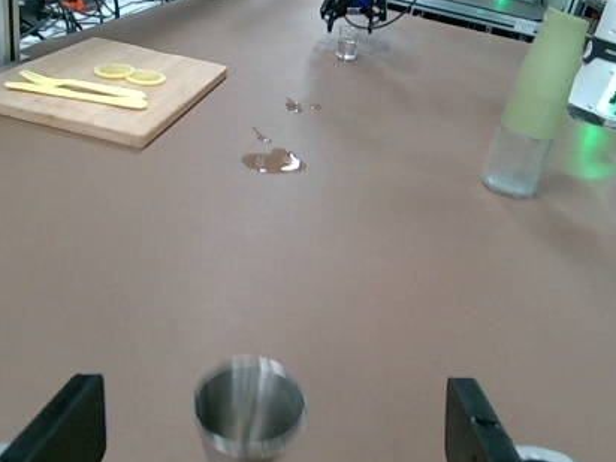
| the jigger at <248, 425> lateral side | left |
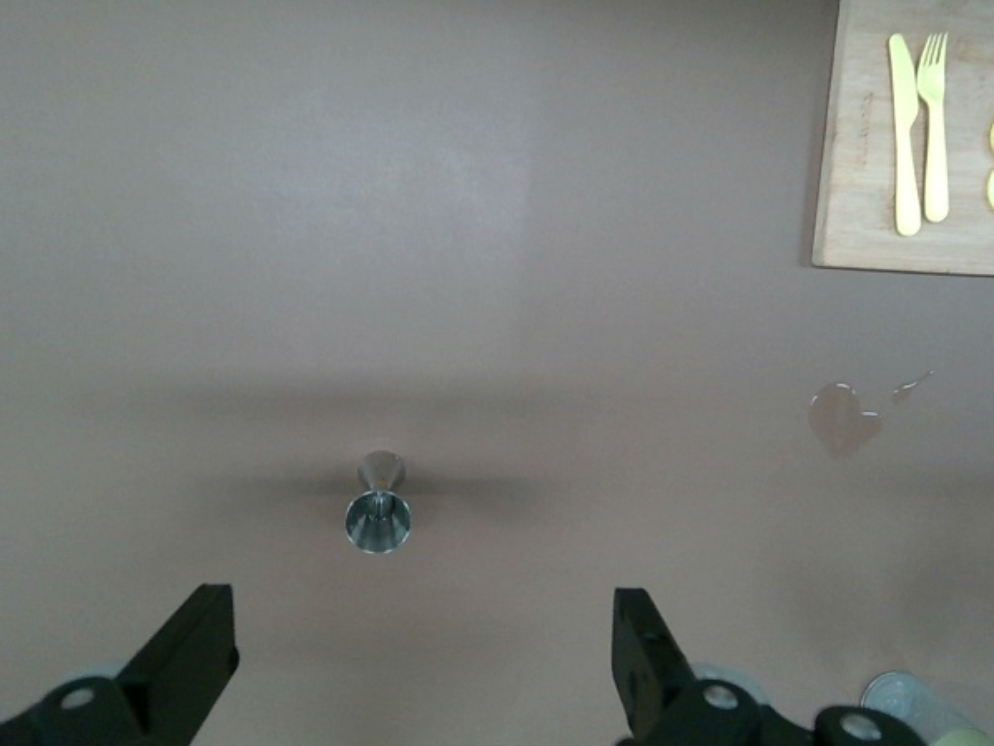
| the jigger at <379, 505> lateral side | left |
